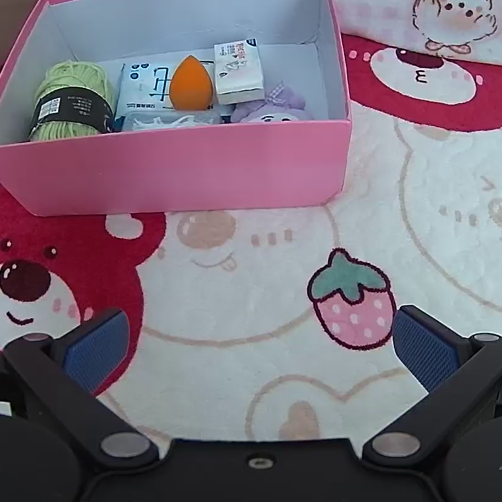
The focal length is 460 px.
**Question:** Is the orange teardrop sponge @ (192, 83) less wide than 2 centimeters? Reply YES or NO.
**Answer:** NO

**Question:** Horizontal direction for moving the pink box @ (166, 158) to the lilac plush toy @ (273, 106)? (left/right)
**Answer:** Right

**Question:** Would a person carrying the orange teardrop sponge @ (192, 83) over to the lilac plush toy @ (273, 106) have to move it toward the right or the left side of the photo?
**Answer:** Right

